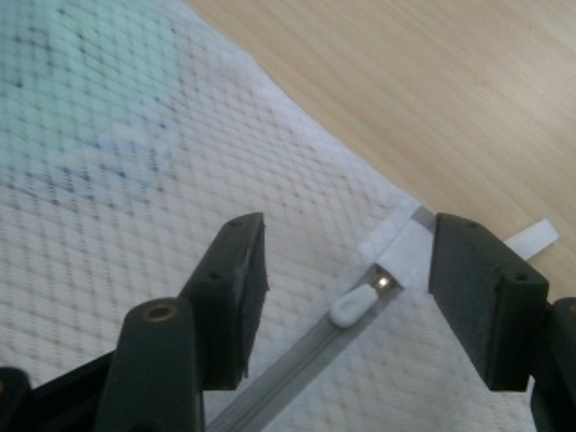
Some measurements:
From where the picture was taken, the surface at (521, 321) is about 0.072 m away.
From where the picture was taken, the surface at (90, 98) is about 0.179 m away.
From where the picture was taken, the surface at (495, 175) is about 0.183 m away.
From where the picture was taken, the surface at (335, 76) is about 0.204 m away.
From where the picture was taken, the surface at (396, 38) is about 0.215 m away.
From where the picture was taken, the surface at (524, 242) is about 0.168 m away.
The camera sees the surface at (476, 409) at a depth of 0.142 m.
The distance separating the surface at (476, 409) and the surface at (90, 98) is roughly 0.205 m.
